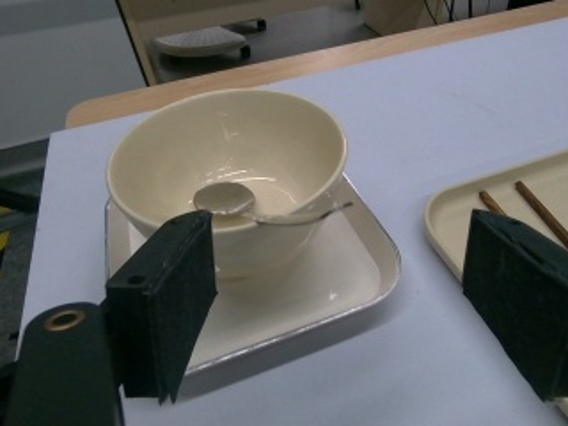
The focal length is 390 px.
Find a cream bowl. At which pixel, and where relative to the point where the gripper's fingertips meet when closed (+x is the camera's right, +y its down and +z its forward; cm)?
[226, 167], offset (-5.3, -3.6, 14.5)

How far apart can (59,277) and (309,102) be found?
181 mm

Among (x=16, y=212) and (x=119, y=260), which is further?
(x=16, y=212)

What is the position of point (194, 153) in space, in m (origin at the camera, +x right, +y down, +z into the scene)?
(-0.056, -0.038, 0.245)

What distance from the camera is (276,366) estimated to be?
0.604ft

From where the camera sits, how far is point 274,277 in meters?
0.217

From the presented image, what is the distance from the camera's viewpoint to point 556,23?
0.443m

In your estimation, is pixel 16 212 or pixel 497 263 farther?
pixel 16 212

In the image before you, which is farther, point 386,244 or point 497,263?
point 386,244

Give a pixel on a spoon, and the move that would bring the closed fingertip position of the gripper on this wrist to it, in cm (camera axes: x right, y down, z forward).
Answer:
(222,197), offset (-5.3, -1.6, 13.0)

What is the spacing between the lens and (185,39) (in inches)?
67.49

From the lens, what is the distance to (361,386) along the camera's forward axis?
17.5cm

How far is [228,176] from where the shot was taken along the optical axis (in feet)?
0.848

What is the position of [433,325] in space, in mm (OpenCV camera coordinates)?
(76, 57, 192)

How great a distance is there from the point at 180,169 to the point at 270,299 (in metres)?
0.099

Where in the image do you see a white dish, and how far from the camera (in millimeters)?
[315, 293], 208 millimeters

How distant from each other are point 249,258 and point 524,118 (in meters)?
0.272

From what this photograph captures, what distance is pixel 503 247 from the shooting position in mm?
82

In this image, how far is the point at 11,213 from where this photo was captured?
3.912ft
